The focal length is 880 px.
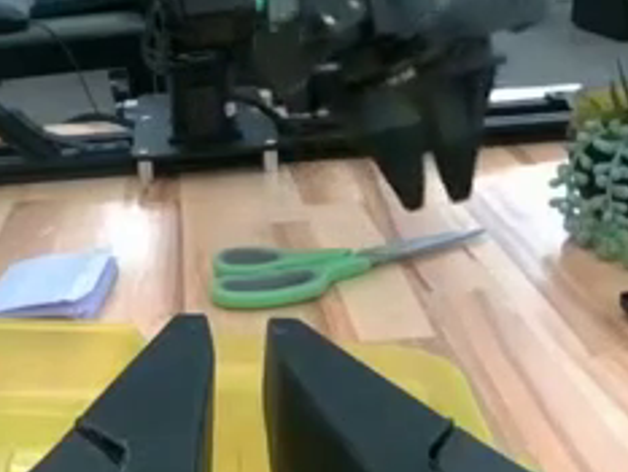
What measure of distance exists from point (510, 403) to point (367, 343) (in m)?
0.078

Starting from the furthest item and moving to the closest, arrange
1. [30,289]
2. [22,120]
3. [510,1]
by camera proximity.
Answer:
1. [22,120]
2. [30,289]
3. [510,1]

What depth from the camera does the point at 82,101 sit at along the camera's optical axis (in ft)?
3.516

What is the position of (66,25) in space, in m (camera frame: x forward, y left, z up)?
(1.080, 0.320, 0.271)

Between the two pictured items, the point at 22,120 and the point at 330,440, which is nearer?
the point at 330,440

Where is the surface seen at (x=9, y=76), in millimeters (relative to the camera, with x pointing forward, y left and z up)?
(1071, 392, 205)

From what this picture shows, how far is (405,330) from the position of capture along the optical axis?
0.518m

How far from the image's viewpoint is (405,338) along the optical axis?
0.508 meters

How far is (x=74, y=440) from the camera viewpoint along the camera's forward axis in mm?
71

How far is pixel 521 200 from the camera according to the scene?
27.78 inches

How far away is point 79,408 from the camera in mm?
419

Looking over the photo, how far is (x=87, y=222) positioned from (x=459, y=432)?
60.3cm

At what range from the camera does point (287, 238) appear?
624mm

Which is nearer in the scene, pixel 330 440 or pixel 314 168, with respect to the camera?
pixel 330 440

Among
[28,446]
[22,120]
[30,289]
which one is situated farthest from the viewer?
[22,120]

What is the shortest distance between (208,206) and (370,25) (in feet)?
0.830

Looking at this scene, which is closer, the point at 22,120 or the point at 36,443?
the point at 36,443

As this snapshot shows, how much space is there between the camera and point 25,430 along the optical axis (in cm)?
40.1

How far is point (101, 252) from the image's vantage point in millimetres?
568

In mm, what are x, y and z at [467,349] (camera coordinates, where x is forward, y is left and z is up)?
(505, -81, -62)

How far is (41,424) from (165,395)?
35.2 centimetres

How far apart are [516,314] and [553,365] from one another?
0.054 metres

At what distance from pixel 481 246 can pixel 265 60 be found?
0.228 meters
